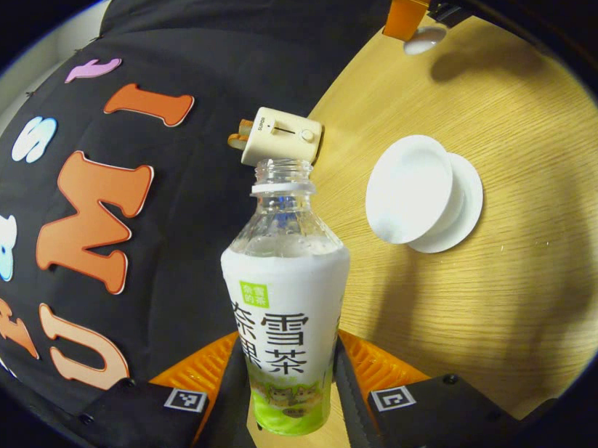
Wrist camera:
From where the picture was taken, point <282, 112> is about 0.52 m away.
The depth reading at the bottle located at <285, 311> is 0.09 m.
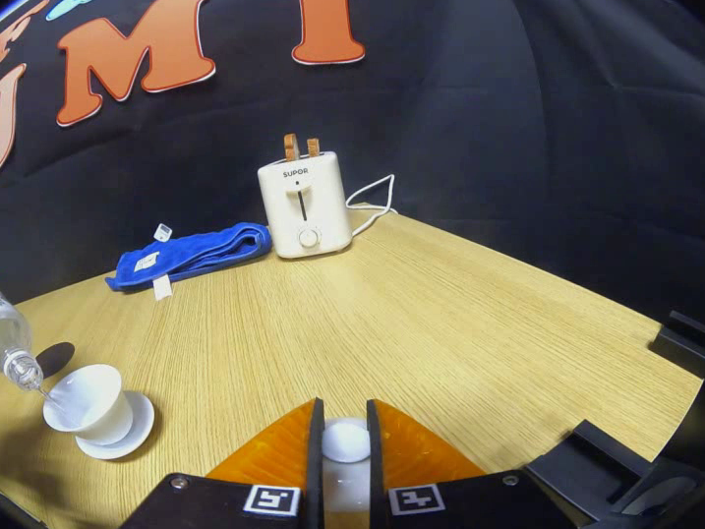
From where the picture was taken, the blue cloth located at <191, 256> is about 0.54 m away.
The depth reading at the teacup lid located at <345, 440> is 0.11 m.
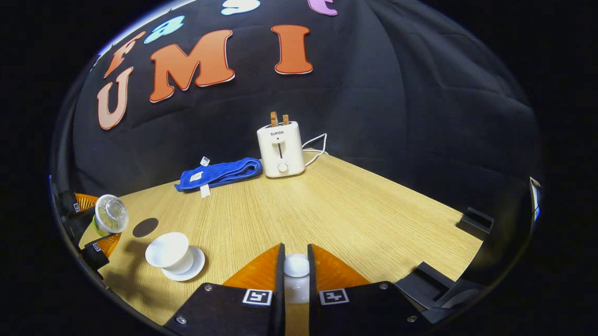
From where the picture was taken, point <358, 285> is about 0.07 m away.
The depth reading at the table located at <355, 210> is 0.30 m.
